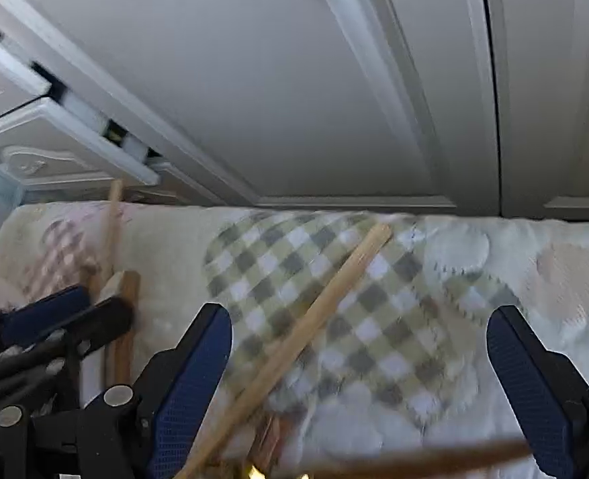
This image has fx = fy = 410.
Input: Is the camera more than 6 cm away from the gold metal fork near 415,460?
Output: Yes.
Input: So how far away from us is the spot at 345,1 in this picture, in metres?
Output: Roughly 0.241 m from the viewpoint.
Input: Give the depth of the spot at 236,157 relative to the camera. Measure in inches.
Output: About 20.6 in from the camera.
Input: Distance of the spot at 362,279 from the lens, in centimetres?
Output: It's about 15.2 cm away.
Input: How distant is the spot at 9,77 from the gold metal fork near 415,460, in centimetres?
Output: Looks like 50.4 cm.
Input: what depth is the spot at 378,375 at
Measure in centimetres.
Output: Roughly 13.9 cm from the viewpoint.
